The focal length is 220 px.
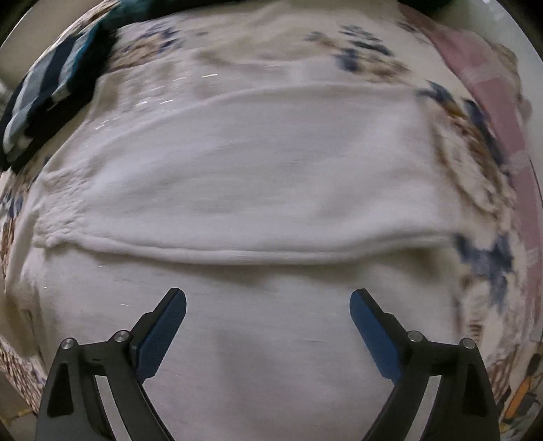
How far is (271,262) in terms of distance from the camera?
149mm

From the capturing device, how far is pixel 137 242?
151 mm

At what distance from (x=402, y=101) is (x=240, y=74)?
177 mm

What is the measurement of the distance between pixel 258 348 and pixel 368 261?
0.105 m

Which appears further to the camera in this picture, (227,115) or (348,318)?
(227,115)

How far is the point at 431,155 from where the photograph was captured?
6.22 inches

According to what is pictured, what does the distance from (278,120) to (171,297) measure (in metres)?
0.161

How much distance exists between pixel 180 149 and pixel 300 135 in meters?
0.106

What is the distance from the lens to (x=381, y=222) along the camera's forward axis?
0.133 meters

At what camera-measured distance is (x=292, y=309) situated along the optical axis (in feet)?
0.470

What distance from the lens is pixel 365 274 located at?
14.7 centimetres

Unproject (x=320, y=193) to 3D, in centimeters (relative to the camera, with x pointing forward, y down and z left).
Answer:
(15.5, -2.0, -3.6)

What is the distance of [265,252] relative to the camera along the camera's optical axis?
15.0 cm

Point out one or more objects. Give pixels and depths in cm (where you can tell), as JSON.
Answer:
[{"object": "flowered bedspread", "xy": [367, 51]}, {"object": "white sweater", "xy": [269, 342], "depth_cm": 13.9}]

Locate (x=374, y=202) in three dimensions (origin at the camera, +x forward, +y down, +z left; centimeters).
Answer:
(14.5, -1.4, -7.5)

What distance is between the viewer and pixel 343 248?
0.141 m

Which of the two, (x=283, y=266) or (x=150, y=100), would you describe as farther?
(x=150, y=100)

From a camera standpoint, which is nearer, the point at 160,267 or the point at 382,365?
the point at 382,365
